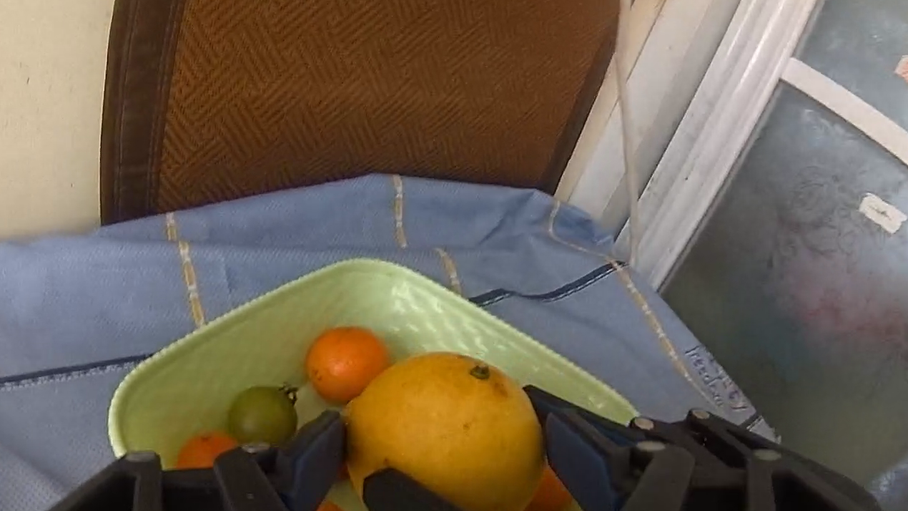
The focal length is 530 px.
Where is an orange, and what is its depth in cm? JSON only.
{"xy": [344, 358], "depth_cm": 23.3}
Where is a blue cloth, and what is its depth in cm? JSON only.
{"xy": [3, 352], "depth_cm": 19.0}
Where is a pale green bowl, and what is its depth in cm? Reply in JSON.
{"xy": [181, 391], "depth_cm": 18.2}
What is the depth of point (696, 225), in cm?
45.7
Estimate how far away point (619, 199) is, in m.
0.518
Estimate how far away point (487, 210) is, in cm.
42.9
